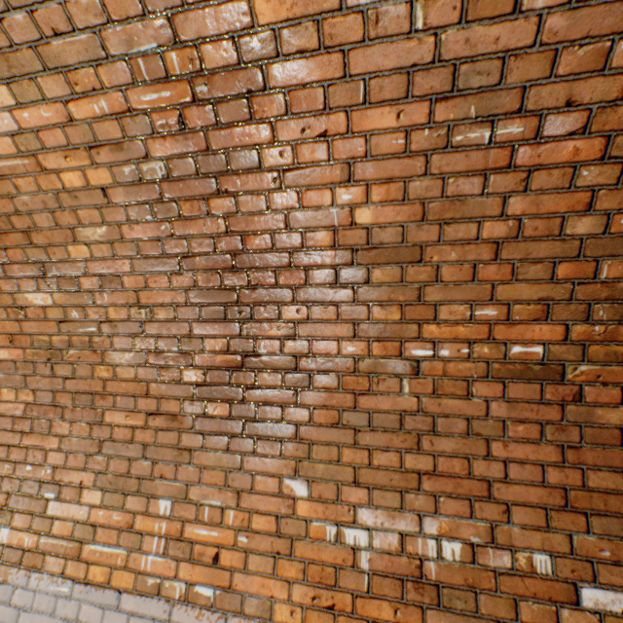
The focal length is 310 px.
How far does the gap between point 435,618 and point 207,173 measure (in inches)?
89.4

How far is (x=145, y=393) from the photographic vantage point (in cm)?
189

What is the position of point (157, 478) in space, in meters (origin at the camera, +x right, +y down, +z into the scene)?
(-0.90, 0.97, 1.81)

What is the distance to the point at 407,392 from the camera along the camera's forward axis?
5.14 feet

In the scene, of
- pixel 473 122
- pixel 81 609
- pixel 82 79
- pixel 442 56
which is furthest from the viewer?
pixel 81 609

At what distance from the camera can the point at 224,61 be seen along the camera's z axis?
3.93 ft

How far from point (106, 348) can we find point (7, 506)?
47.4 inches

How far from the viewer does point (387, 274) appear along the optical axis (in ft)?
4.88

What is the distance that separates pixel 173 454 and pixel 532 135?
7.57 ft

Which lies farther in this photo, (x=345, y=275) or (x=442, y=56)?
(x=345, y=275)

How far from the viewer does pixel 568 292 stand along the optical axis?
135 centimetres

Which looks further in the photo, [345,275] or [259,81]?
[345,275]

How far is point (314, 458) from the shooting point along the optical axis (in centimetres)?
165

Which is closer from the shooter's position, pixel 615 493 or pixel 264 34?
pixel 264 34

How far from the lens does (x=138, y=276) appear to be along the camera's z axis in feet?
5.82

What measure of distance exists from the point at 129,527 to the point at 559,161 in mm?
2746

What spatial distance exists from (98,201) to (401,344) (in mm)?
1734

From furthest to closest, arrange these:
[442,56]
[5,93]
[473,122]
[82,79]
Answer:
1. [5,93]
2. [82,79]
3. [473,122]
4. [442,56]

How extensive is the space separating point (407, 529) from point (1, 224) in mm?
2778

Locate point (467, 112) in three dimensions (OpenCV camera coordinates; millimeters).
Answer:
(584, -744, 1164)

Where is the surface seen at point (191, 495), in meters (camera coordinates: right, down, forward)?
(-0.67, 1.04, 1.75)

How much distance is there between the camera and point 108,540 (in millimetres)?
1784

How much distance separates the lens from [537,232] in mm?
1305
